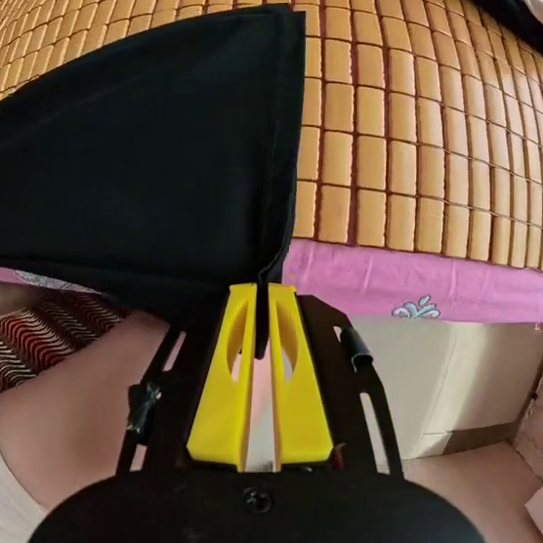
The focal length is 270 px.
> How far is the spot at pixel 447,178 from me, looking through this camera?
Around 19.3 cm.
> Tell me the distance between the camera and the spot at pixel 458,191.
Around 19.3 cm.
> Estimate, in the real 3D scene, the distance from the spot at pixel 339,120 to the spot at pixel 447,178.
Around 9.9 cm.
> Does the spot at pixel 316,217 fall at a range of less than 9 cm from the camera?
No.
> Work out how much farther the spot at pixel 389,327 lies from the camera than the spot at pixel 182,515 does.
Around 77.2 cm.
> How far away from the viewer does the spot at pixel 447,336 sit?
Around 81.1 cm.
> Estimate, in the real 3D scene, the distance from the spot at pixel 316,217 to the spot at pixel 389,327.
Around 72.7 cm.
